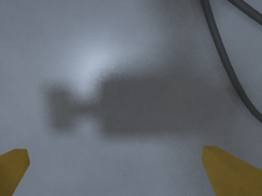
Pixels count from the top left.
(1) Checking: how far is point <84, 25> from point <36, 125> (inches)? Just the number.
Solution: 3.5
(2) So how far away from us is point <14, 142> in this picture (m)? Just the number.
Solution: 0.153
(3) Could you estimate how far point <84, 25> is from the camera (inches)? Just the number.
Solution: 4.9
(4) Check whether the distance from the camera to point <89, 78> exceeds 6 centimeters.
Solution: Yes
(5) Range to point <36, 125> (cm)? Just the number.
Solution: 14.8
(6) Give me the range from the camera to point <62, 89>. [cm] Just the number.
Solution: 13.9
